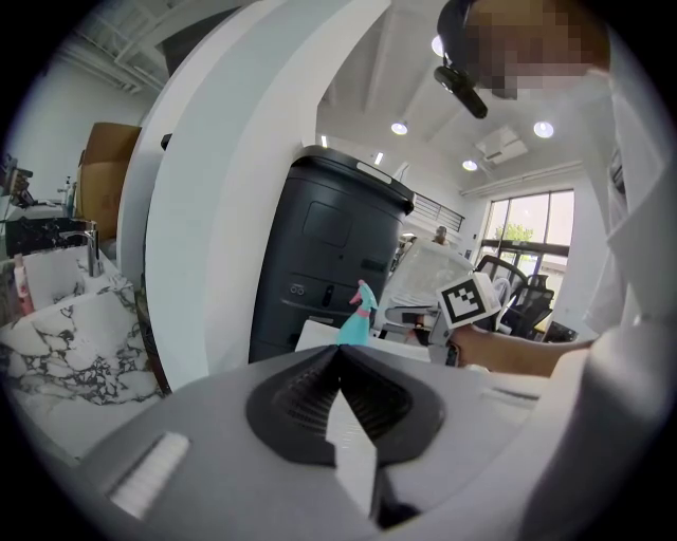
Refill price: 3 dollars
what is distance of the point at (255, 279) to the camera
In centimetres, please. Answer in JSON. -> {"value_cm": 44.7}
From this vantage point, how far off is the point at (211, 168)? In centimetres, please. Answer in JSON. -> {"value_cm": 19.4}
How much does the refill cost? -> 3 dollars
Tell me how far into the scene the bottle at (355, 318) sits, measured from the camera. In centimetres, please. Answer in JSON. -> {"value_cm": 36.7}
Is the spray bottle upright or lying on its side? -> Roughly upright
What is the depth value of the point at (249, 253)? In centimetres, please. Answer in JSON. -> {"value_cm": 36.5}
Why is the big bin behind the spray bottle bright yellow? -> The big bin isn't yellow; it is dark grey or black.
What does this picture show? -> A wide-angle view from a gripper in a bright indoor room, with a large dark bin, a marble-patterned sink area on the left, and a person on the right holding a device with a square black-and-white marker.
